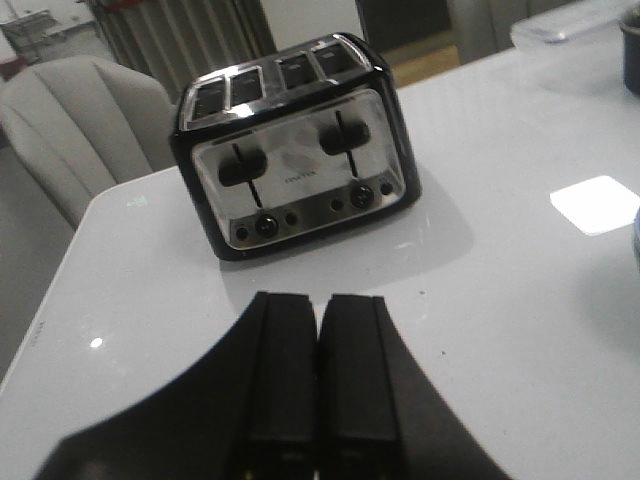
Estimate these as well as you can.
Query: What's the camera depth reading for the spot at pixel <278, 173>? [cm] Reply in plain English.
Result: 54 centimetres from the camera.
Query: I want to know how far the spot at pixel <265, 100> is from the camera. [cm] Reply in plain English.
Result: 54 centimetres or so.
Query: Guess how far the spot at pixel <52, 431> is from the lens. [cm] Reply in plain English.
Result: Approximately 46 centimetres.
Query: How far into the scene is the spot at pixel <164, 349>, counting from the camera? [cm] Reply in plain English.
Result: It's about 51 centimetres away.
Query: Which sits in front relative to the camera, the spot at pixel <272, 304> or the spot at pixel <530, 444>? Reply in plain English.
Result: The spot at pixel <272, 304> is nearer.
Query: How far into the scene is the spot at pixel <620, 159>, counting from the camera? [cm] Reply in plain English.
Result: Roughly 57 centimetres from the viewpoint.
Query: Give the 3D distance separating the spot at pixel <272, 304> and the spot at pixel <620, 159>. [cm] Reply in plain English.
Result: Straight line: 59 centimetres.
